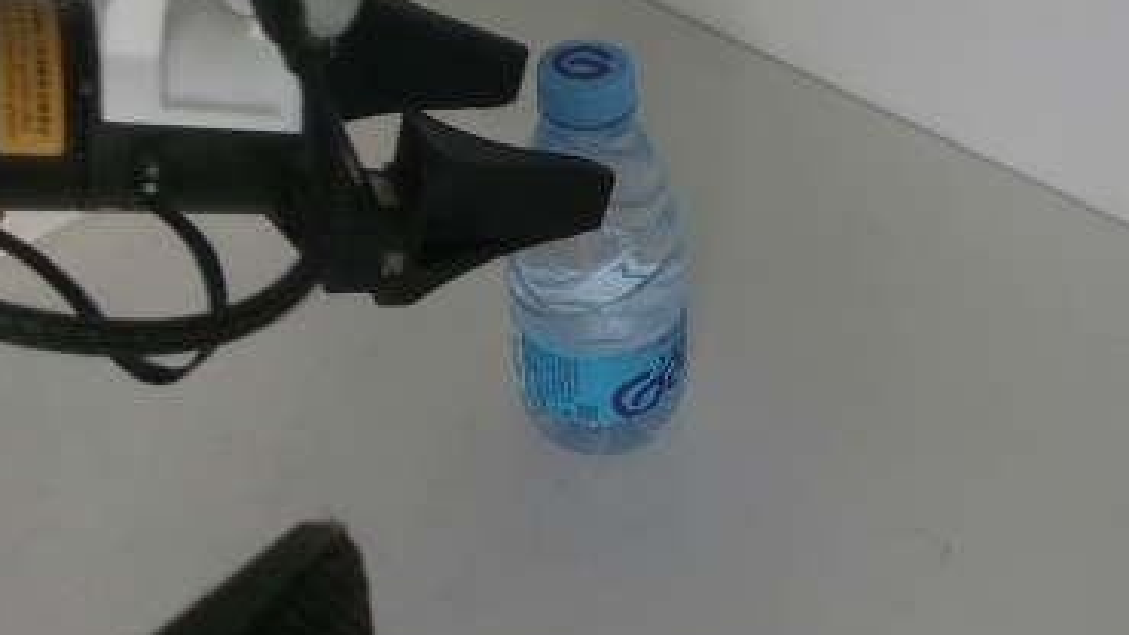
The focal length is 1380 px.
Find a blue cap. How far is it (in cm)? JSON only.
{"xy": [587, 90], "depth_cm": 43.8}
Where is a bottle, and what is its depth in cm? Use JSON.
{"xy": [593, 282], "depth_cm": 47.1}
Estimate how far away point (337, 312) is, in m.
0.593
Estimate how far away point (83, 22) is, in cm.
34.2
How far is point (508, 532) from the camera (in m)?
0.512
